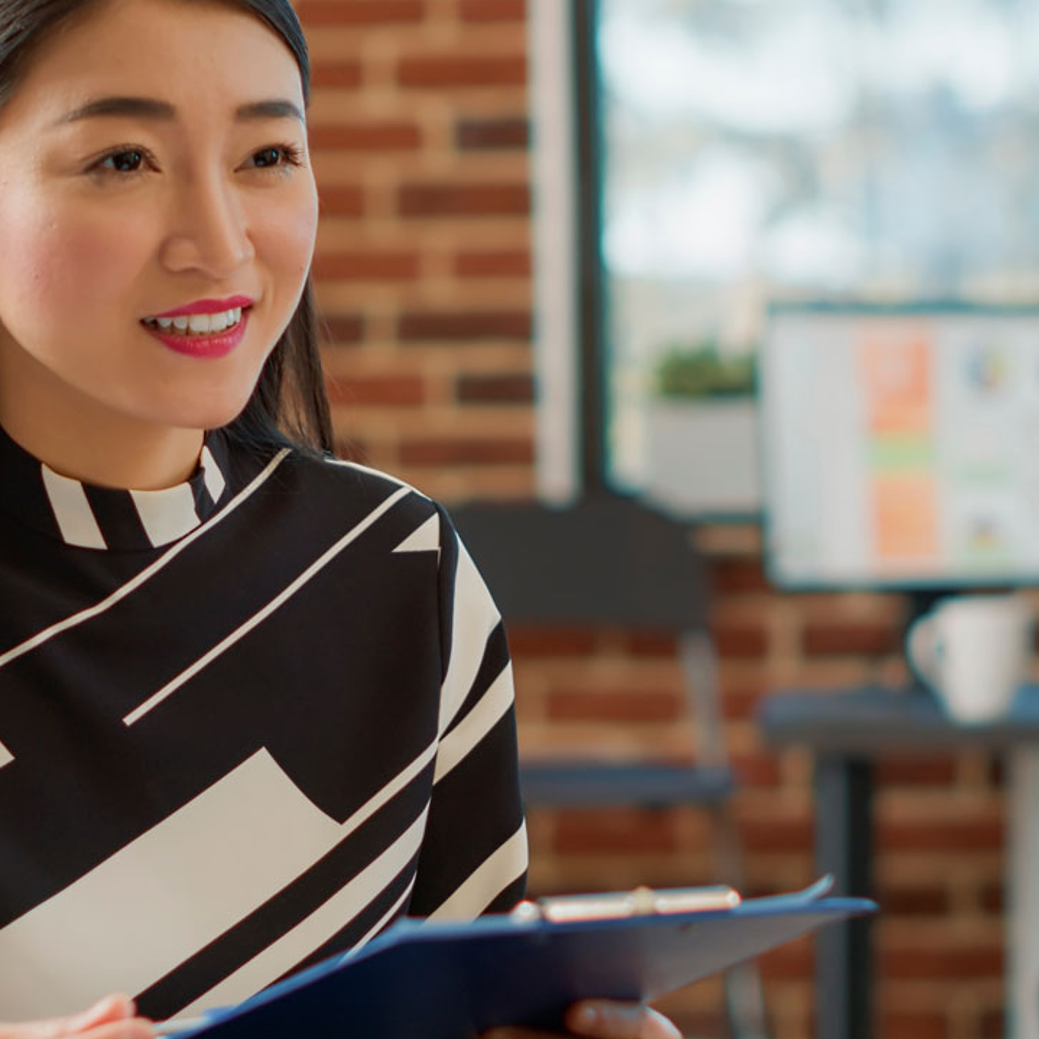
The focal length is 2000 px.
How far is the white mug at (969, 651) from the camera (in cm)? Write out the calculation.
Opposite edges: (969, 595), (969, 725)
Real size ≈ 16.2 cm
Size in the image = 725 − 595 = 130 px
Distance from the camera = focal length × real size ÷ size in the image = 2000 × 16.2 ÷ 130 = 249.2 cm
